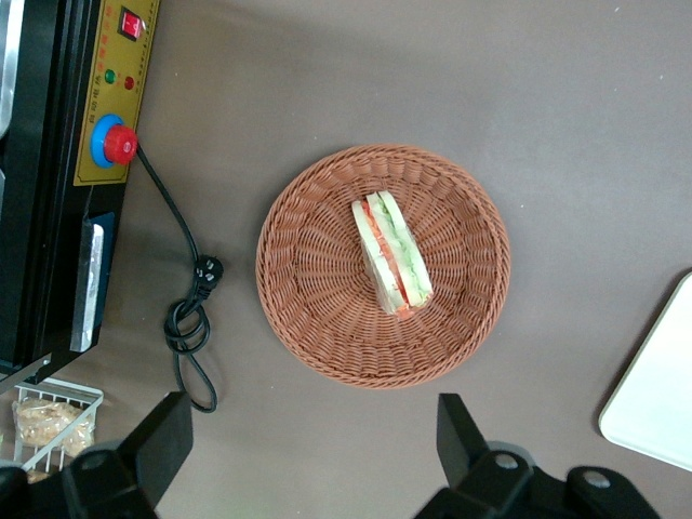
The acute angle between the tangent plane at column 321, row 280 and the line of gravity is 89 degrees.
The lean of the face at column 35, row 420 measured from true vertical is 76 degrees.
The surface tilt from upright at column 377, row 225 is 44 degrees.
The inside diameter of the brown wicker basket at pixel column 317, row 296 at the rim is 275 millimeters.
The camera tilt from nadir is 13 degrees.
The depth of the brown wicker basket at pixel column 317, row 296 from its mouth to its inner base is 44 millimeters.
